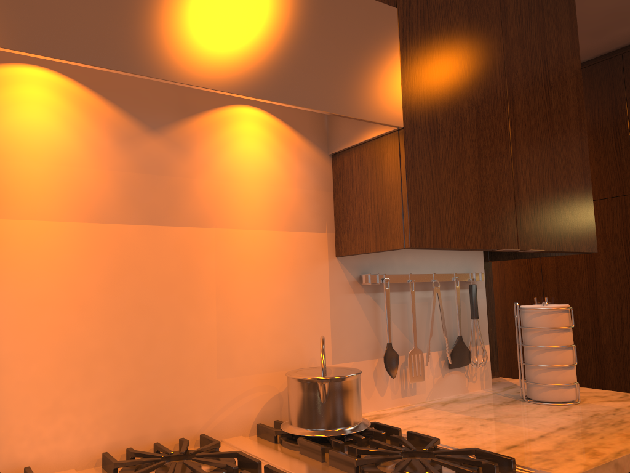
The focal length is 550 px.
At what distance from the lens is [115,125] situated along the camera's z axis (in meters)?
1.27

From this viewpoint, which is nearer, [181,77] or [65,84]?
[181,77]

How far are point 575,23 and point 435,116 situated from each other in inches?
34.7

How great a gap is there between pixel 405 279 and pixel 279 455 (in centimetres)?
71

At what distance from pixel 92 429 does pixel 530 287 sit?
9.69 feet

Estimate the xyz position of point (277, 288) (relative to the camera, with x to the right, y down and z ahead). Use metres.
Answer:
(-0.10, 0.14, 1.48)

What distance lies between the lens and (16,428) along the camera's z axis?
110 cm

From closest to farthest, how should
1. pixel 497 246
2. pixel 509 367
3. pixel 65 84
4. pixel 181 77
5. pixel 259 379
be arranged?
pixel 181 77 → pixel 65 84 → pixel 259 379 → pixel 497 246 → pixel 509 367

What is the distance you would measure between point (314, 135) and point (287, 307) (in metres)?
0.51

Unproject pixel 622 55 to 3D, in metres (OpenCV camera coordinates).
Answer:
(1.72, -1.01, 3.05)

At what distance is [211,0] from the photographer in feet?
3.61

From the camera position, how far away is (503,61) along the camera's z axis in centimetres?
166

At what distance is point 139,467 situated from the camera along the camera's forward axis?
1132 millimetres

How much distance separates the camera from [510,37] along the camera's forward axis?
1696mm

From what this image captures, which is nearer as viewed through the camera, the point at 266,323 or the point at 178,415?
the point at 178,415

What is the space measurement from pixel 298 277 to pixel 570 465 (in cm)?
78

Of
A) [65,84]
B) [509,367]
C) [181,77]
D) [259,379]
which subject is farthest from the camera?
[509,367]

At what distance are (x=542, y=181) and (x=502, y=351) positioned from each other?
2.20 m

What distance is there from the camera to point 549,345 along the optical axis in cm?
163

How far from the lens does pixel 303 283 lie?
153 cm

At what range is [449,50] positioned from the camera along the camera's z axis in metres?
1.52

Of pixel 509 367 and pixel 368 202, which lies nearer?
pixel 368 202

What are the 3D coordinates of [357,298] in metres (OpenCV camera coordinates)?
(0.13, 0.18, 1.63)
